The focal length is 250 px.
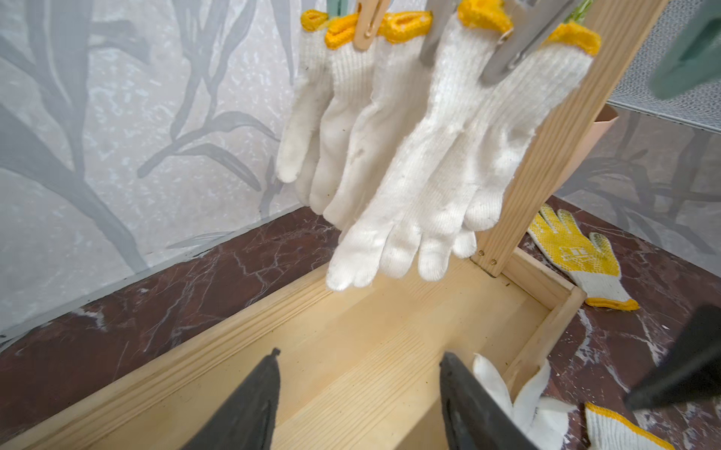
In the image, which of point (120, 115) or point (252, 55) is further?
point (252, 55)

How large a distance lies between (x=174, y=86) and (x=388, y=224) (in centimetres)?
33.4

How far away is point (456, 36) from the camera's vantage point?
0.371 feet

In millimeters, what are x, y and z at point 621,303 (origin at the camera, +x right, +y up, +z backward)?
(390, -111, -374)

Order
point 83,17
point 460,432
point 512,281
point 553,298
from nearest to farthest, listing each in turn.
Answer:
point 460,432, point 83,17, point 553,298, point 512,281

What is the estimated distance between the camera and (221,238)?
17.30 inches

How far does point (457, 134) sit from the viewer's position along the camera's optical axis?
0.147 meters

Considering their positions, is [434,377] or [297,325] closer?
[434,377]

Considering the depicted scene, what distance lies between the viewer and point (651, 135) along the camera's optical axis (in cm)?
48.9

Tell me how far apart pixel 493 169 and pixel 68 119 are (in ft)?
1.385

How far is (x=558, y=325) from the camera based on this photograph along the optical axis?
0.298 meters

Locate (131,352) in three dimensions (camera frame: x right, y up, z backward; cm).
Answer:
(-27.0, -14.3, -29.9)

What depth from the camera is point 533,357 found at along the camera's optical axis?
0.885 feet

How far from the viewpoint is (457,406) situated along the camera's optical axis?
78 mm

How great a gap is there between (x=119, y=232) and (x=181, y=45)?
0.825 feet

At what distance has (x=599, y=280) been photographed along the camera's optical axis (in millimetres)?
404

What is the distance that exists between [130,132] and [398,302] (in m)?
0.402

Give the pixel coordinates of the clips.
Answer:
(367, 27)
